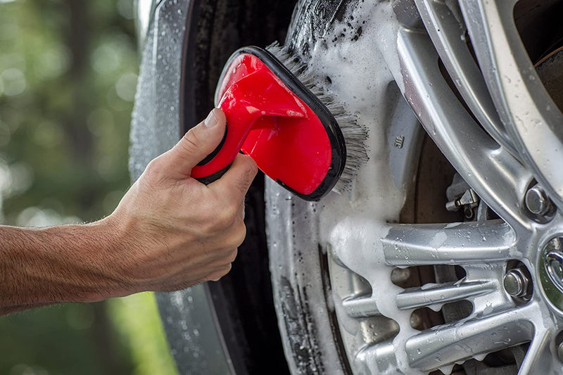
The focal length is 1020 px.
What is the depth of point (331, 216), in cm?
88.2
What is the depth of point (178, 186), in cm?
83.7
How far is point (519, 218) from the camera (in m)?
0.716
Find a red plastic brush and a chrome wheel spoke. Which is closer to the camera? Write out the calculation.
Red plastic brush: at (284, 125), depth: about 85.9 cm
Chrome wheel spoke: at (461, 132), depth: about 75.3 cm
Depths: 75.3 < 85.9
Answer: chrome wheel spoke
